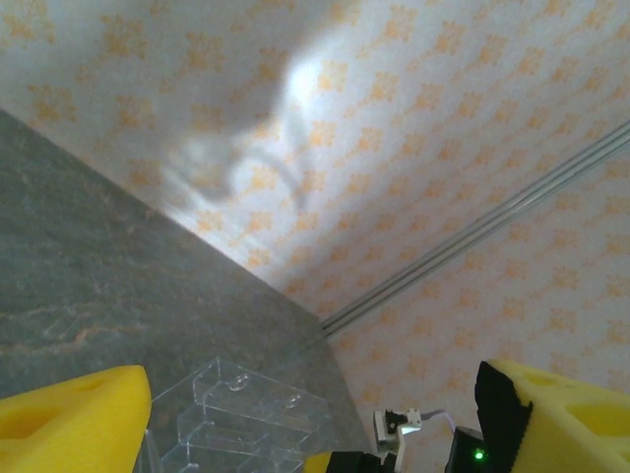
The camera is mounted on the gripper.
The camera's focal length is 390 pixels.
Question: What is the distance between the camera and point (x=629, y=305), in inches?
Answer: Approximately 28.9 inches.

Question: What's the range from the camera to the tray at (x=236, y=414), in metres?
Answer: Depth: 0.467 metres.

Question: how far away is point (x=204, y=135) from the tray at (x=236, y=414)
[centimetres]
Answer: Best guess: 38.8 centimetres.

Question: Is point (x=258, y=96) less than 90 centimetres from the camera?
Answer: yes

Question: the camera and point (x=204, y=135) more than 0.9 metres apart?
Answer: no

